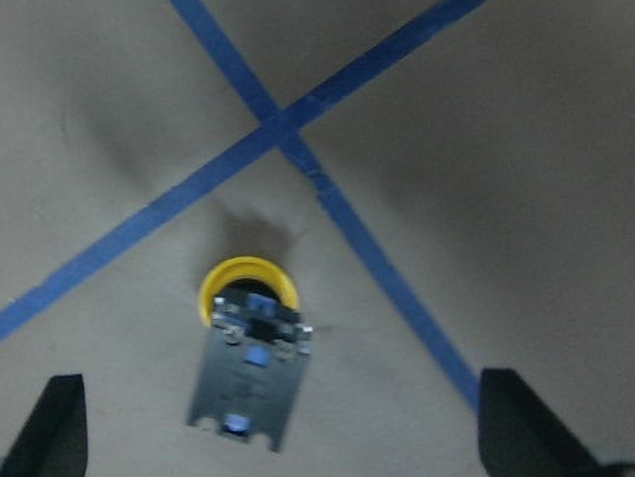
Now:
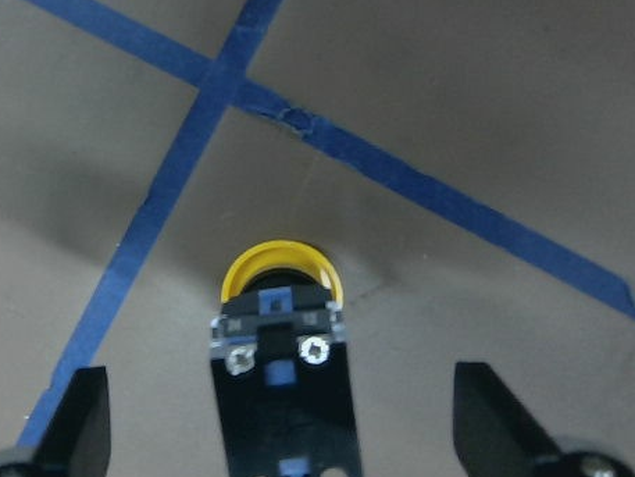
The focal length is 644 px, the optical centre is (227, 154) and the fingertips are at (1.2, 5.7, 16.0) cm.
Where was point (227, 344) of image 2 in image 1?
[225, 319]
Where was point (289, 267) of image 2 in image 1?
[267, 284]
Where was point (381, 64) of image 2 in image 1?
[398, 171]
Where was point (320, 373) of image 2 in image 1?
[283, 368]
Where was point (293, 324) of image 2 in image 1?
[275, 327]
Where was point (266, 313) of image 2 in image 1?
[254, 310]
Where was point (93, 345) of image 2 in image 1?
[89, 270]
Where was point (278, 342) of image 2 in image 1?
[261, 335]
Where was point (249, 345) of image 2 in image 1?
[240, 327]
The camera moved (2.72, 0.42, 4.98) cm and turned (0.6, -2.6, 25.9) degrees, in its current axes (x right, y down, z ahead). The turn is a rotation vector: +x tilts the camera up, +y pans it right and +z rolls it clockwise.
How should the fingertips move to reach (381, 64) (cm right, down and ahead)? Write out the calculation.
Match in image 1: (398, 171)
Lens distortion: small
Corrected for the turn = (398, 171) rotated by (-0.6, 2.6, -25.9) degrees = (420, 94)
Parallax in x = 420 - 381 = 39 px
Pixels from centre = 420 - 227 = 193 px
Depth = (focal length * move right - pixels from centre * move ahead) / parallax = (644 * 2.72 - 193 * 4.98) / 39 = (1751.68 - 961.14) / 39 = 790.54 / 39 = 20.3 cm
Right of the camera = (x - centre x) * depth / focal length = (381 - 227) * 20.3 / 644 = 4.9 cm
Down from the camera = (y - centre y) * depth / focal length = (64 - 154) * 20.3 / 644 = -2.8 cm
From the fingertips = (right, down, depth) - fingertips = (4.9, -2.8, 20.3) - (1.2, 5.7, 16.0) = (3.7, -8.5, 4.3) cm
Between the fingers? no
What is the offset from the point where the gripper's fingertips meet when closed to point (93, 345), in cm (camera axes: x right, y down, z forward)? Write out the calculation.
Match in image 1: (89, 270)
Lens distortion: small
Corrected for the turn = (89, 270) rotated by (-0.6, 2.6, -25.9) degrees = (184, 318)
Parallax in x = 184 - 93 = 91 px
Pixels from centre = 184 - 227 = -43 px
Depth = (focal length * move right - pixels from centre * move ahead) / parallax = (644 * 2.72 - (-43) * 4.98) / 91 = (1751.68 - (-214.14)) / 91 = 1965.82 / 91 = 21.6 cm
Right of the camera = (x - centre x) * depth / focal length = (93 - 227) * 21.6 / 644 = -4.5 cm
Down from the camera = (y - centre y) * depth / focal length = (345 - 154) * 21.6 / 644 = 6.4 cm
From the fingertips = (right, down, depth) - fingertips = (-4.5, 6.4, 21.6) - (1.2, 5.7, 16.0) = (-5.7, 0.7, 5.6) cm
Between the fingers? no
